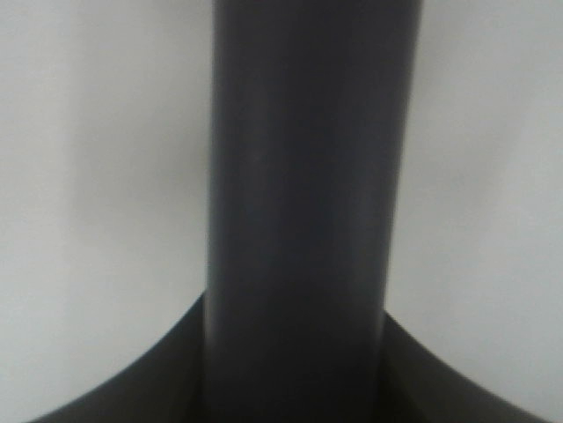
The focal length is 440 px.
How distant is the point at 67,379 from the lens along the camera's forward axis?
0.187 metres

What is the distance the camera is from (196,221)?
0.566 ft

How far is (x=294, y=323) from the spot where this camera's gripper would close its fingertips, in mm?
46

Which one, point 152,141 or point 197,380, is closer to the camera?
point 197,380

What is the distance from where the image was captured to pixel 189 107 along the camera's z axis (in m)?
0.156

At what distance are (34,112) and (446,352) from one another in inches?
8.51

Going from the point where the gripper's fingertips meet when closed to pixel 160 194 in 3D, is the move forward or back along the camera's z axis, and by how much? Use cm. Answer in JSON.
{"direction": "forward", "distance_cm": 4.5}

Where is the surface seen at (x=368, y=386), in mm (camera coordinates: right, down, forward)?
(16, 34, 80)

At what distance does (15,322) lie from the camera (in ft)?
0.564

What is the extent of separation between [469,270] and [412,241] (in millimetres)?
37

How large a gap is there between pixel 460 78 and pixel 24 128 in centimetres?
16.1

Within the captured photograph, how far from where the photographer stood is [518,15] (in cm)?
17.3

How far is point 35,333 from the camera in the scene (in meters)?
0.175

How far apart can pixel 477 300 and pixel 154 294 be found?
0.156 m

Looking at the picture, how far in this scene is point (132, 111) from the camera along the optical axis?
0.152 m

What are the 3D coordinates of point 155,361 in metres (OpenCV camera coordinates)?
(-0.022, 0.029, 0.077)

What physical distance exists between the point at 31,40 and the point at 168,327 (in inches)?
4.68

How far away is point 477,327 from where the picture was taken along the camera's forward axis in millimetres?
229

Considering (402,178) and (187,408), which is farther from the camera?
(402,178)

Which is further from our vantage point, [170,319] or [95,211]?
[170,319]

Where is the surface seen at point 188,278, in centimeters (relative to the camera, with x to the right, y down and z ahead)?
(-3.8, 3.4, 18.1)

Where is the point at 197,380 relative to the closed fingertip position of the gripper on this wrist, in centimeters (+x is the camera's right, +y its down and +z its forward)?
(-1.4, -0.1, -4.7)

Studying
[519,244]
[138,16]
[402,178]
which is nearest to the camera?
[138,16]

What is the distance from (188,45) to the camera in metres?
0.149

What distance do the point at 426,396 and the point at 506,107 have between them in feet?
0.505

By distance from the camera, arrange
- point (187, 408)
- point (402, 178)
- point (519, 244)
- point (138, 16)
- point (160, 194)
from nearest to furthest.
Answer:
point (187, 408), point (138, 16), point (160, 194), point (402, 178), point (519, 244)

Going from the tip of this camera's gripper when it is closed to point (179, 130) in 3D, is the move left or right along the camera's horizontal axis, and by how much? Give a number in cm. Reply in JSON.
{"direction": "left", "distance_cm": 3.7}
